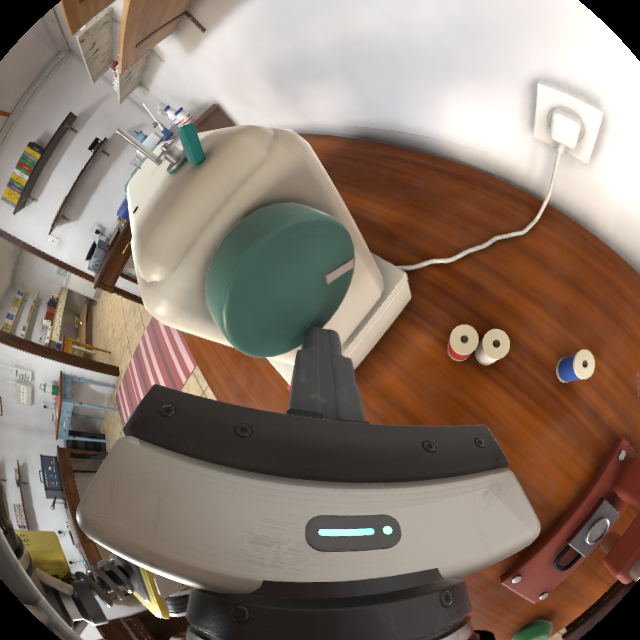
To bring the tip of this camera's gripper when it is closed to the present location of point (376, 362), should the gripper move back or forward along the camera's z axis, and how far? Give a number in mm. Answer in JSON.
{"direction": "forward", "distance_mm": 159}

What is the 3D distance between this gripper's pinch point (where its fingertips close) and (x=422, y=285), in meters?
0.221

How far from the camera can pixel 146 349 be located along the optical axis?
1987mm

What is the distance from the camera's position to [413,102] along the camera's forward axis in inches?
11.31

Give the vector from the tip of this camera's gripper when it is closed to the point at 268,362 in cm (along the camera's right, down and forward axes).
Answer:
(-8.1, 5.4, 23.1)

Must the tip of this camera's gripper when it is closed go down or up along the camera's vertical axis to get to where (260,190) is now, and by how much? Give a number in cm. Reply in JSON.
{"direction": "up", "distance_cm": 7.4}

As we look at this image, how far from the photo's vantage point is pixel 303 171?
4.30 inches

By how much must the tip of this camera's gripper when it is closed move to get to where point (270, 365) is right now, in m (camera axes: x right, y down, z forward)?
(-0.078, 0.058, 0.228)

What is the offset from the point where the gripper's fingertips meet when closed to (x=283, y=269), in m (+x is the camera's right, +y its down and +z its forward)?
(-0.016, -0.036, -0.047)

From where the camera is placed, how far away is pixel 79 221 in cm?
121.7

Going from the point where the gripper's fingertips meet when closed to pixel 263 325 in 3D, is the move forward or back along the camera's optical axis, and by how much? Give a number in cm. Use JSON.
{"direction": "back", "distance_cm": 3.5}

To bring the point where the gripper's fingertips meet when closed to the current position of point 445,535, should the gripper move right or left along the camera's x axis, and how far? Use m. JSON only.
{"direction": "right", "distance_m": 0.027}

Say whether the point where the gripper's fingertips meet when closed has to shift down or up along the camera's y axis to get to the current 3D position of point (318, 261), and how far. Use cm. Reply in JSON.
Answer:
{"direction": "up", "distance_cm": 4.2}

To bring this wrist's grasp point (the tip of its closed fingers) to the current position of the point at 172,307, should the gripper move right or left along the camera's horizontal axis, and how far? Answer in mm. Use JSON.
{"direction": "left", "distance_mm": 72}

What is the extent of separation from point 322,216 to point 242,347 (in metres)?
0.072

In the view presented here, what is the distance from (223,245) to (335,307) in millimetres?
79

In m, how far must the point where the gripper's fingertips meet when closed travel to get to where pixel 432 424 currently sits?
0.203

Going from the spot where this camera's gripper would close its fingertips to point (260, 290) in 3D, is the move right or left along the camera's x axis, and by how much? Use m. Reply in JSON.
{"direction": "left", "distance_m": 0.025}

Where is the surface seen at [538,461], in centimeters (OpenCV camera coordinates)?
(26.1, 16.9, 17.8)

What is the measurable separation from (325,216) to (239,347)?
7.3cm
